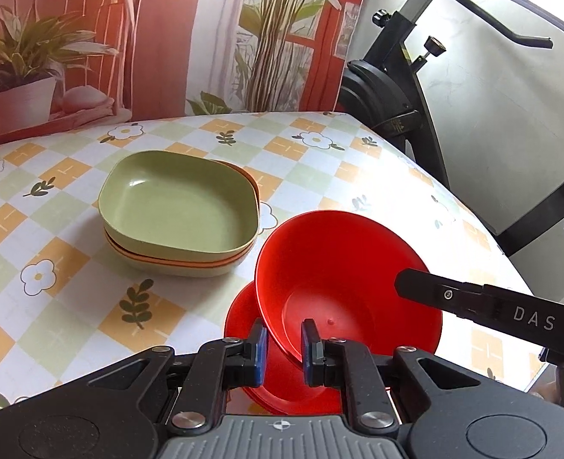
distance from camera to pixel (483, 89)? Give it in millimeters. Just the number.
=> 798
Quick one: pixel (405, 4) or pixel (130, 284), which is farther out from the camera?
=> pixel (405, 4)
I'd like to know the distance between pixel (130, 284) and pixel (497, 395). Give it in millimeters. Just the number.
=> 282
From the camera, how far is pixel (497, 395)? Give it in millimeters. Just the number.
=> 57
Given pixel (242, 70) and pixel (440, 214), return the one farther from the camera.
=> pixel (242, 70)
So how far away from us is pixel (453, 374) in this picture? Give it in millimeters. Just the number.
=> 74
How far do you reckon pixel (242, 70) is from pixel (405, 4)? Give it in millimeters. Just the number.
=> 480
